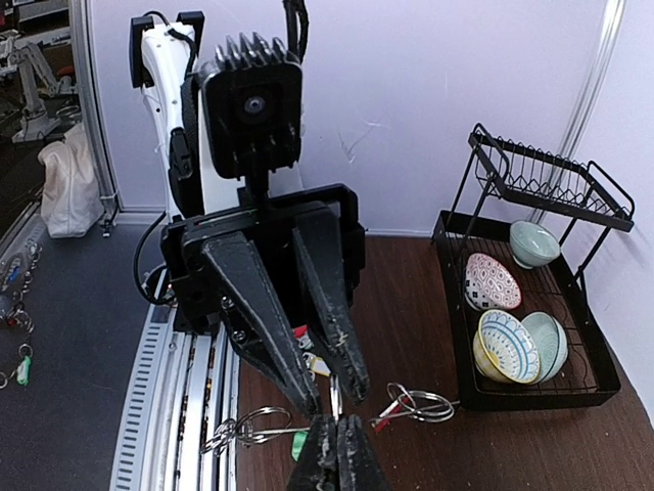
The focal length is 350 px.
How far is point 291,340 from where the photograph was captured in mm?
114

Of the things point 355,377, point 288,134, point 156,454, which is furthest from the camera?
point 156,454

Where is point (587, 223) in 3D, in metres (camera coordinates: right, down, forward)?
(0.567, -0.042, 0.625)

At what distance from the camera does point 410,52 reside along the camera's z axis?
0.54 m

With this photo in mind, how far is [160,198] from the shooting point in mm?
670

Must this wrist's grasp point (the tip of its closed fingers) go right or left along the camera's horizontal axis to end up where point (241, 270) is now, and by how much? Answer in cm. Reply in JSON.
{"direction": "left", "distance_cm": 3.6}

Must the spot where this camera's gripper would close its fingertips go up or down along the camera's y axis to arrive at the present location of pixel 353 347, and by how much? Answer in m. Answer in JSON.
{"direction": "up", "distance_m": 0.020}

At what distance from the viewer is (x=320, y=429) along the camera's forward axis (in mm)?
81

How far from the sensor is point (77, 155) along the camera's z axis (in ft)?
1.82

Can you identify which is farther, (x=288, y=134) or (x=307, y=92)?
(x=307, y=92)

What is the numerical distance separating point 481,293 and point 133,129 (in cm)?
68.0

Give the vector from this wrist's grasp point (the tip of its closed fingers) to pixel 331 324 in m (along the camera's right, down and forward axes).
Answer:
(-0.002, -0.027, 0.025)

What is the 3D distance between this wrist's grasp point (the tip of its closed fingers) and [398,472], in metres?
0.36

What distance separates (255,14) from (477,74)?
41.6 cm

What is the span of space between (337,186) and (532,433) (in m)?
0.48

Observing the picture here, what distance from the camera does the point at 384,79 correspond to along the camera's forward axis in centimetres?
57.2

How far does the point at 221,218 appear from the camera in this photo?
15.7cm

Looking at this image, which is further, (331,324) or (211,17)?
(211,17)

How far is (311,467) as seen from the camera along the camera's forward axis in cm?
6.5

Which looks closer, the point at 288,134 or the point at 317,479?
the point at 317,479

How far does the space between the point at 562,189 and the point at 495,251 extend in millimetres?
239

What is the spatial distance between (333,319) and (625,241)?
71.8 centimetres

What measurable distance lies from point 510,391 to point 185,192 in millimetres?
485

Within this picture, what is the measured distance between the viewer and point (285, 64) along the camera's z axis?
0.11 m

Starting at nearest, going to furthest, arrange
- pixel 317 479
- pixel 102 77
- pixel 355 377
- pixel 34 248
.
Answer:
pixel 317 479 → pixel 355 377 → pixel 102 77 → pixel 34 248

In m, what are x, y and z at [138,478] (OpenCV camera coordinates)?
(-0.228, 0.278, 0.300)

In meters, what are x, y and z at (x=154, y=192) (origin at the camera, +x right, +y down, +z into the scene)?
(-0.371, -0.104, 0.661)
